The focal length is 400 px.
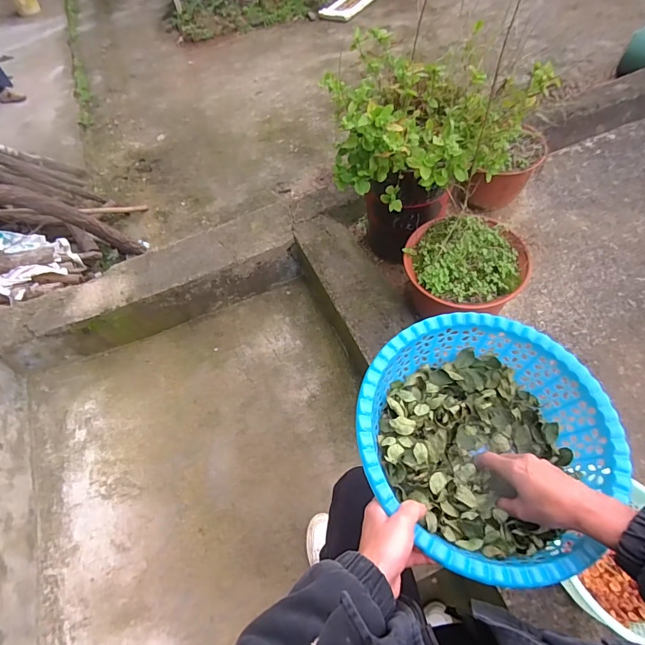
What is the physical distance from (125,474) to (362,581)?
111.7 cm

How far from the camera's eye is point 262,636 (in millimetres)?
380

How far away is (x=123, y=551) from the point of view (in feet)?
3.800

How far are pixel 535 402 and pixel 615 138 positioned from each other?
1.545m

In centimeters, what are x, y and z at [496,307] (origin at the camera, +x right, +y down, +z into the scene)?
(44.3, -3.7, 101.6)

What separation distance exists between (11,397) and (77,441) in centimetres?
25.9

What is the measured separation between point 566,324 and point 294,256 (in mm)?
933

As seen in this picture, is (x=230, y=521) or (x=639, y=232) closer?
(x=230, y=521)

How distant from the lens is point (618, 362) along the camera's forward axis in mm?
1180

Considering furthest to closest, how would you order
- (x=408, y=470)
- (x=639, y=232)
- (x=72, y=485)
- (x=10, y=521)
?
(x=639, y=232) > (x=72, y=485) > (x=10, y=521) > (x=408, y=470)

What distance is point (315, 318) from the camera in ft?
5.013

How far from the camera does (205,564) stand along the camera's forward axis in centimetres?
115.2

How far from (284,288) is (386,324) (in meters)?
0.555

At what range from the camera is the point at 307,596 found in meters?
0.391

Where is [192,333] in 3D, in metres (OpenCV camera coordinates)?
(-0.496, 0.041, 1.524)

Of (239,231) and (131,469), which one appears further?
(239,231)

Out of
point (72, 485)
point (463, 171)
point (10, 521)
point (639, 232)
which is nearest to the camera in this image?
point (463, 171)

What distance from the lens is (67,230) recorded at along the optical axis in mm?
2437

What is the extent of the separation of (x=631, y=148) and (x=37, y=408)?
2.427 m

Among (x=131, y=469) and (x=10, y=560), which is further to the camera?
(x=131, y=469)

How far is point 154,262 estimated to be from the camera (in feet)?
4.767

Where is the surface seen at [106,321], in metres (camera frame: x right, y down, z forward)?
(-0.744, -0.003, 1.371)

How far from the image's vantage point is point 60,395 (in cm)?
139.6
